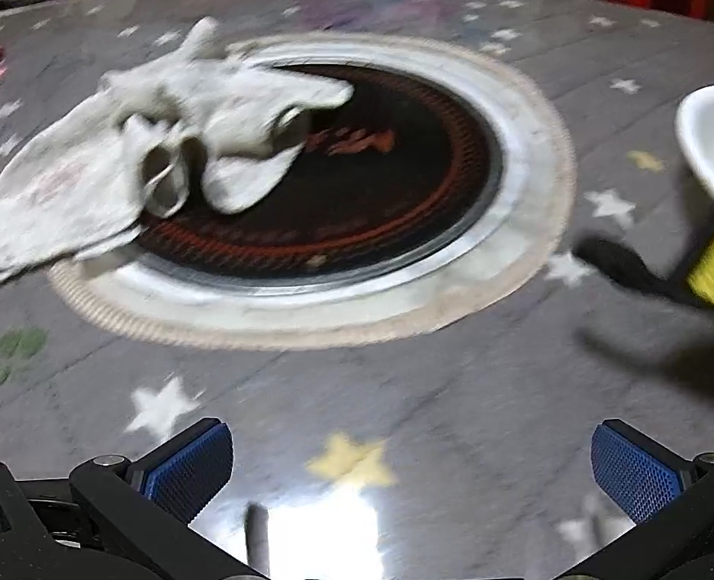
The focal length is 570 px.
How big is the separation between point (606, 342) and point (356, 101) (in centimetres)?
22.4

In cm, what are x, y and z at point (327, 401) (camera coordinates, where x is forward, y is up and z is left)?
(19.7, -3.9, 1.1)

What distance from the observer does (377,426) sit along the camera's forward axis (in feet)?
0.62

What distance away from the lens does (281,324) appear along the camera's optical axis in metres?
0.22

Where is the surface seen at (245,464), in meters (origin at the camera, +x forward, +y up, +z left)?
(0.180, -0.057, 0.038)

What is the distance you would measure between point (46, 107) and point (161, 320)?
25.7cm

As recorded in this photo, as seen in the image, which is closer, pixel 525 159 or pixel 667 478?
pixel 667 478

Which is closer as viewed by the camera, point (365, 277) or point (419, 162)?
point (365, 277)

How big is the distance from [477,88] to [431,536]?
29.7cm

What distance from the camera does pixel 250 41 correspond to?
0.43 m

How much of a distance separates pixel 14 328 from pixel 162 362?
79mm

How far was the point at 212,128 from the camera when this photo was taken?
12.17 inches

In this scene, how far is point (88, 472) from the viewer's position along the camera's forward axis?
90 millimetres

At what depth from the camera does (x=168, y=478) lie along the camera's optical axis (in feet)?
0.35

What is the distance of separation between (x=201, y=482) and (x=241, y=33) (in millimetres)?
412

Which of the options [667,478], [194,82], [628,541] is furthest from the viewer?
[194,82]

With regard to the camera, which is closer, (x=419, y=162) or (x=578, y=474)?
(x=578, y=474)

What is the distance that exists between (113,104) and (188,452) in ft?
0.94

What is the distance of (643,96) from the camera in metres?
0.36

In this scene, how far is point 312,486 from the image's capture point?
175mm

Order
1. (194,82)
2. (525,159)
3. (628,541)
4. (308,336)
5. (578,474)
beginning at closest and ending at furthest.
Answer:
(628,541), (578,474), (308,336), (525,159), (194,82)

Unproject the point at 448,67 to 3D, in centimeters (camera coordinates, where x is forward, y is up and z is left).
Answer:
(38.3, 15.9, -6.3)

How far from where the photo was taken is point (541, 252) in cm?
24.8
